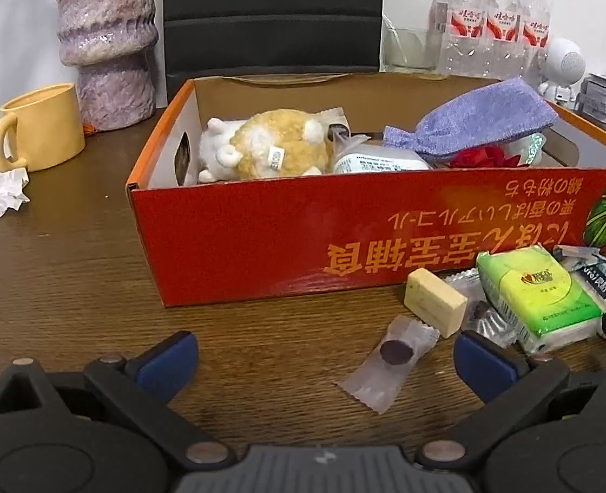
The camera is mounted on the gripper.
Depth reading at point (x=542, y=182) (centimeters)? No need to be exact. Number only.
19
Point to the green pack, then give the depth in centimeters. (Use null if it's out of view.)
(x=540, y=300), 18 cm
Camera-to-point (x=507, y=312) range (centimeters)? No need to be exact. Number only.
18
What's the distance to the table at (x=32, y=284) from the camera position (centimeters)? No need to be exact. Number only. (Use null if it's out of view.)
22
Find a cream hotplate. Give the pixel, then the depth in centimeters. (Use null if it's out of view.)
null
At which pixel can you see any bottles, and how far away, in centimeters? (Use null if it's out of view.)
(x=492, y=18), 47 cm
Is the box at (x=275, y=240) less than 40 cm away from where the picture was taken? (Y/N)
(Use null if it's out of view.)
Y
